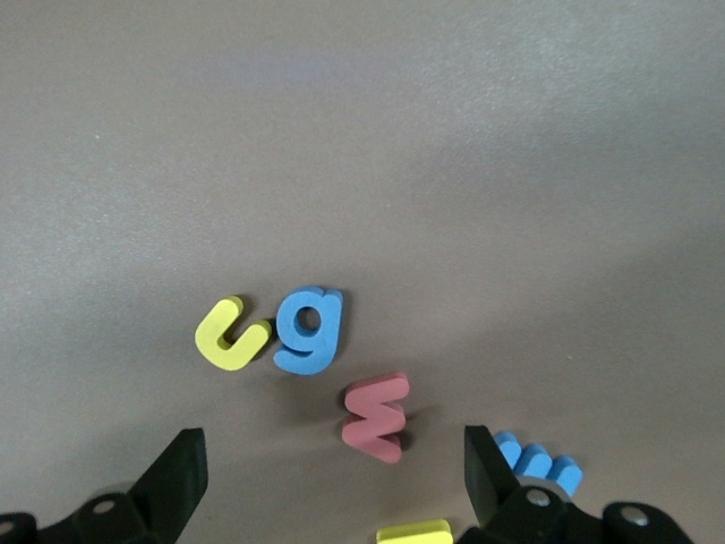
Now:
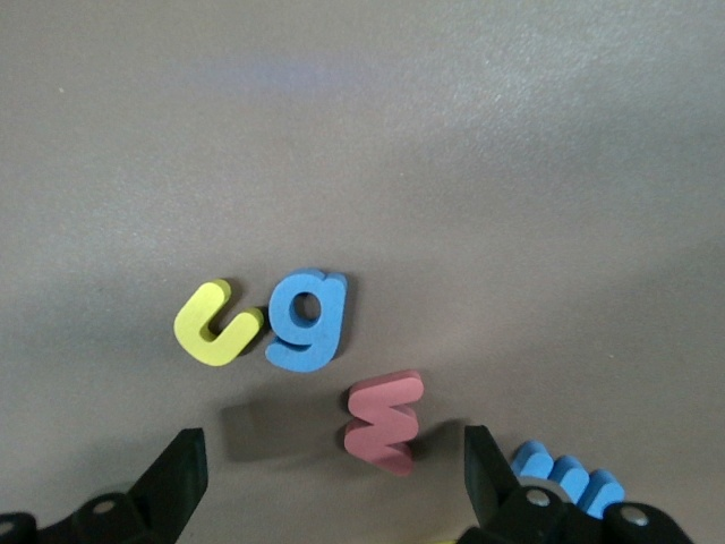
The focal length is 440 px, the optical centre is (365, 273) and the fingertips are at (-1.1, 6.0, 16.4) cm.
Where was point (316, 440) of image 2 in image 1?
[317, 433]
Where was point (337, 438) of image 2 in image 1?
[335, 430]
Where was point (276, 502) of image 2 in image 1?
[283, 489]
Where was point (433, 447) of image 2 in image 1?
[419, 437]
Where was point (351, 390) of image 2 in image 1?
[348, 389]
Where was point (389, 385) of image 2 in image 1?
[380, 385]
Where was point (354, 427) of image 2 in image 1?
[350, 422]
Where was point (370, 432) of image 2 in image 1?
[364, 425]
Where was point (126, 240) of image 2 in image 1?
[151, 263]
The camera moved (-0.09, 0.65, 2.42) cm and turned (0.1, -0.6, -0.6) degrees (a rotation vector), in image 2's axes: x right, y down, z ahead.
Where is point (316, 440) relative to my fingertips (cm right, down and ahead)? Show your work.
Same point in image 1: (317, 433)
Lens distortion: small
Corrected for the turn = (317, 433) rotated by (-0.1, 0.6, 0.6) degrees = (320, 433)
Parallax in y = 433 - 440 = -7 px, too small to triangulate
Depth ≈ 15.6 cm
Right of the camera = (x - centre x) · depth / focal length = (316 - 365) · 15.6 / 440 = -1.7 cm
Down from the camera = (y - centre y) · depth / focal length = (440 - 273) · 15.6 / 440 = 5.9 cm
From the fingertips = (right, down, depth) - fingertips = (-1.7, 5.9, 15.6) - (-1.1, 6.0, 16.4) = (-0.6, -0.1, -0.8) cm
Between the fingers? yes
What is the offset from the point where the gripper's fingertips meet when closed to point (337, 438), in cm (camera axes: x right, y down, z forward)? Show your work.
Same point in image 1: (335, 430)
Lens distortion: small
Corrected for the turn = (335, 430) rotated by (-0.1, 0.6, 0.6) degrees = (338, 430)
Parallax in y = 430 - 438 = -8 px, too small to triangulate
Depth ≈ 15.6 cm
Right of the camera = (x - centre x) · depth / focal length = (337 - 365) · 15.6 / 440 = -1.0 cm
Down from the camera = (y - centre y) · depth / focal length = (438 - 273) · 15.6 / 440 = 5.8 cm
From the fingertips = (right, down, depth) - fingertips = (-1.0, 5.8, 15.6) - (-1.1, 6.0, 16.4) = (0.1, -0.2, -0.8) cm
Between the fingers? yes
